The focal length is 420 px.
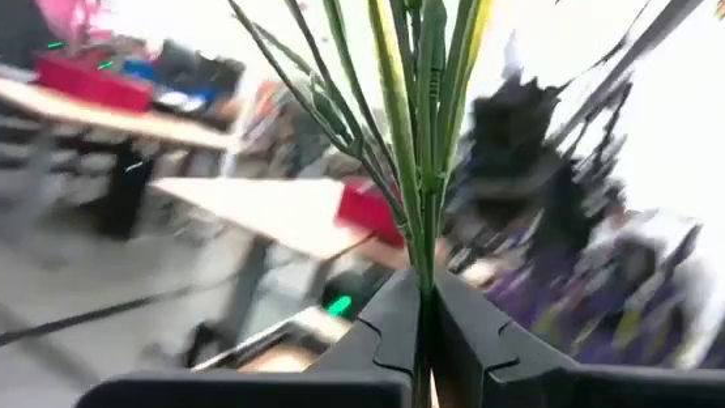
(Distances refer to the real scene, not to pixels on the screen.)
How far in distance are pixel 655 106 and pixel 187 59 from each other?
13.400 feet

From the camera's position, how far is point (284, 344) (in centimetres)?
76.8

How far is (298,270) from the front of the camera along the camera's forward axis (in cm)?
362.3

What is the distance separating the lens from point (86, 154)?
3.28 metres

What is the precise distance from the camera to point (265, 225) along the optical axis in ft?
5.31

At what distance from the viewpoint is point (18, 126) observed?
2.81 meters

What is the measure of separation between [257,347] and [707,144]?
3263 mm

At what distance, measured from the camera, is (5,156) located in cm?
289.9

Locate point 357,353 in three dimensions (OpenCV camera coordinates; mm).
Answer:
(-1, 22, 62)

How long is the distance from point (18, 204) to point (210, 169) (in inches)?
63.47

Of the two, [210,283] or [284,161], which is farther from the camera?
[284,161]

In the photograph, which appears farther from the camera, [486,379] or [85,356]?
[85,356]

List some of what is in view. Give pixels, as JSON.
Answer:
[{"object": "green stems", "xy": [419, 132]}]

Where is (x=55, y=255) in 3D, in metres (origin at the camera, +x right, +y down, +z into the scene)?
(-1.816, 0.308, 2.580)

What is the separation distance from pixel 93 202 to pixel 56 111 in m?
1.40

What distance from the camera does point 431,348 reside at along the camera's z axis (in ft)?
0.30

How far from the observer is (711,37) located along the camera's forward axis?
262.5cm

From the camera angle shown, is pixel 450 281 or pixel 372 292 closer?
pixel 450 281
